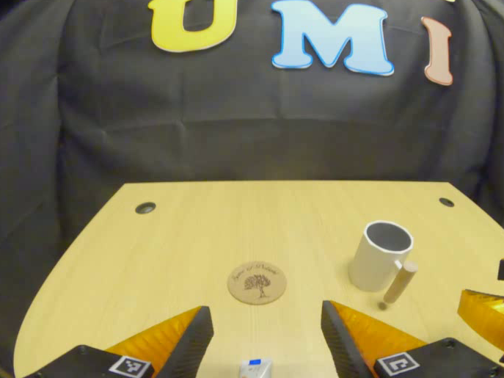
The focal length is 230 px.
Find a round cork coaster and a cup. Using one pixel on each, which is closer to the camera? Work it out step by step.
Round cork coaster: pixel (257, 282), depth ≈ 38.6 cm
Cup: pixel (381, 268), depth ≈ 32.6 cm
Depths: 32.6 < 38.6
Closer to the camera: cup
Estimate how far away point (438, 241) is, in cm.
46.4
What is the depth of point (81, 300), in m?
0.301
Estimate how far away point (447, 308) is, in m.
0.286
